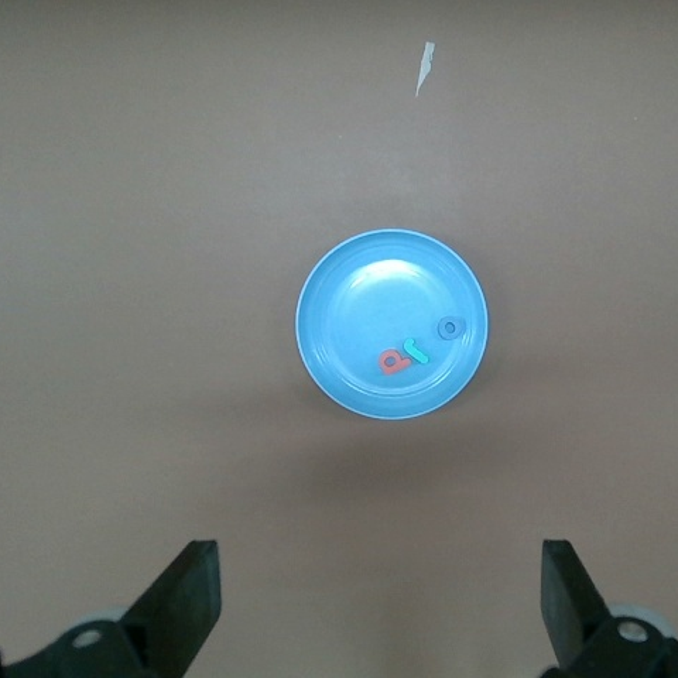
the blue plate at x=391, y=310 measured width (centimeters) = 19.7
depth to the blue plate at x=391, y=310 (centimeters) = 58.4
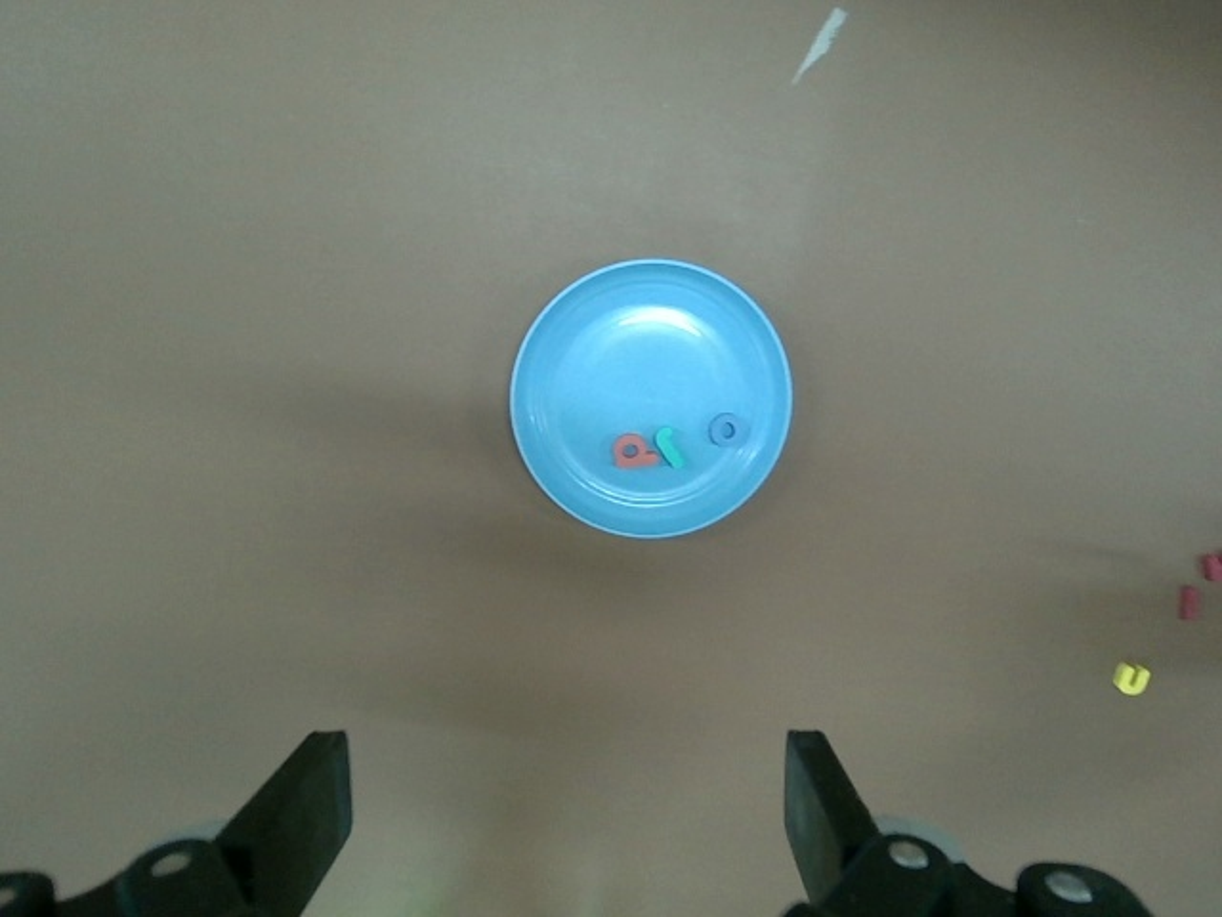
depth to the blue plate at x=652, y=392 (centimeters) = 53.9
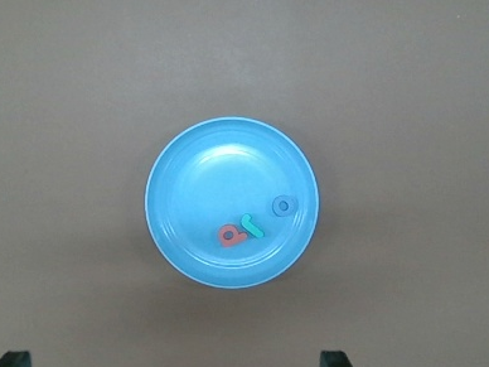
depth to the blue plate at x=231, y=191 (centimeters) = 57.8
